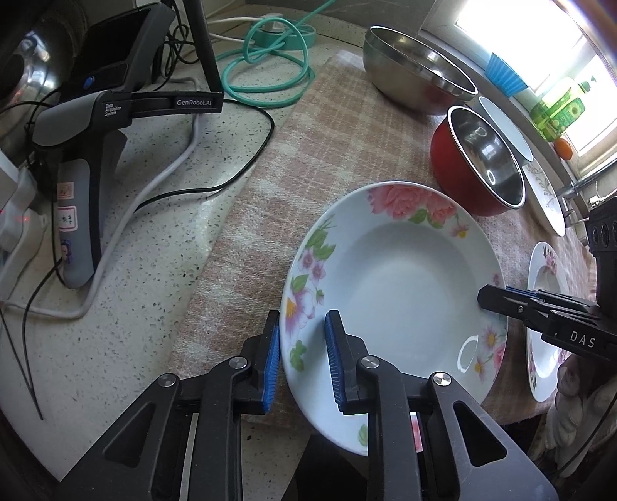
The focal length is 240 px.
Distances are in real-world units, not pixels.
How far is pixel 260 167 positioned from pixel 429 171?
15.8cm

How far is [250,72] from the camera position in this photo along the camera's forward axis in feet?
0.797

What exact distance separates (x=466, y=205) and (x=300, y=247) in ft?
0.520

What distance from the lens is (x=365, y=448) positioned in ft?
0.320

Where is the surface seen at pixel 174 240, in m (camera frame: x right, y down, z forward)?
(-0.102, -0.012, 0.167)

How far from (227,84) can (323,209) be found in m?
0.192

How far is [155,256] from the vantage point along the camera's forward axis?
0.525ft

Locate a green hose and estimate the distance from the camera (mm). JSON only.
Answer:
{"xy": [270, 64], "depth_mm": 255}

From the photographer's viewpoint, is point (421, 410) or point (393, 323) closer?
point (421, 410)

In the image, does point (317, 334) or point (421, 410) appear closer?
point (421, 410)

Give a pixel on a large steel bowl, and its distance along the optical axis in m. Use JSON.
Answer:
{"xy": [416, 74], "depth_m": 0.155}

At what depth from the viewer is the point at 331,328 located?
10.5 centimetres

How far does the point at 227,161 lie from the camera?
195 mm

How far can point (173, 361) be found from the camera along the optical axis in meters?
0.117

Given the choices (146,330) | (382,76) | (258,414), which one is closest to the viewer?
(258,414)

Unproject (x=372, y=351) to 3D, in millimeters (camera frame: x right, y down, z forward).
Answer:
(44, 61, 139)

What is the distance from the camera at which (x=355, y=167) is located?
0.181m

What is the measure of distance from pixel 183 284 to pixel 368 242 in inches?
5.28

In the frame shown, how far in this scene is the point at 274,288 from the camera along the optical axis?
0.144 m
